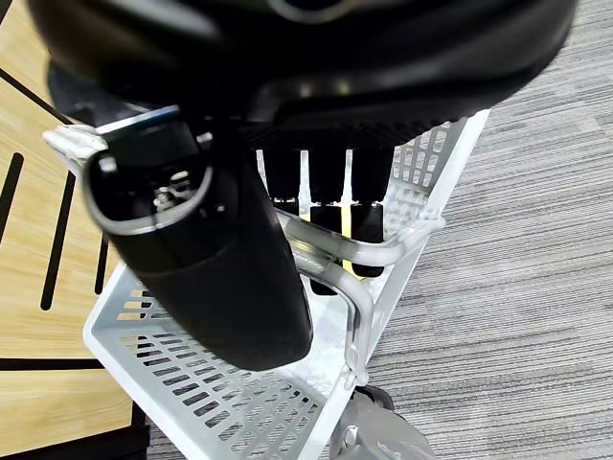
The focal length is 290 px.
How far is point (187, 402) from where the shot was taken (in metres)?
0.31

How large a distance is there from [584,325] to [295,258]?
68.3 cm

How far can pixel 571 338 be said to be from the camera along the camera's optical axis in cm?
52.1

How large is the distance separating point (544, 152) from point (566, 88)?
0.698 ft

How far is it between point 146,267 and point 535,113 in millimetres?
928

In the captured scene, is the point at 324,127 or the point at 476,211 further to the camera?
the point at 476,211

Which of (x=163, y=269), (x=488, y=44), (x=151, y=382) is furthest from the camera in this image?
(x=151, y=382)

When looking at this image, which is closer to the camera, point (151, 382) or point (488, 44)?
point (488, 44)

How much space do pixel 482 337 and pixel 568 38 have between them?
2.808 feet

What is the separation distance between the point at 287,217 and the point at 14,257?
554 mm

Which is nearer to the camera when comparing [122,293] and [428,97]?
[428,97]

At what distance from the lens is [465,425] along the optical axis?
50.5 cm

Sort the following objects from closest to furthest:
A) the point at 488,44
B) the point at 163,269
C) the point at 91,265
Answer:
the point at 488,44 < the point at 163,269 < the point at 91,265

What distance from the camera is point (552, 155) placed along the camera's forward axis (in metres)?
0.66

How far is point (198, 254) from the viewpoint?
0.222 ft

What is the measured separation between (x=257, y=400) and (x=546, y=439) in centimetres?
49.3

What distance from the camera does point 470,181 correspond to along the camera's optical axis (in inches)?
26.34

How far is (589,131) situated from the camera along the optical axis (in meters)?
0.66

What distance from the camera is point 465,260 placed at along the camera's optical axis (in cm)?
60.6

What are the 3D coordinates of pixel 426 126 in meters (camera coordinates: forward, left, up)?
(0.064, -0.027, 0.025)

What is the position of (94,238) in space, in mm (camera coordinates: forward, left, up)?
(598, 436, 4)

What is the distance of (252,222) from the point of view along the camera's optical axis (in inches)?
2.88

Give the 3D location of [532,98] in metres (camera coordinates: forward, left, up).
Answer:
(0.722, -0.567, 0.355)
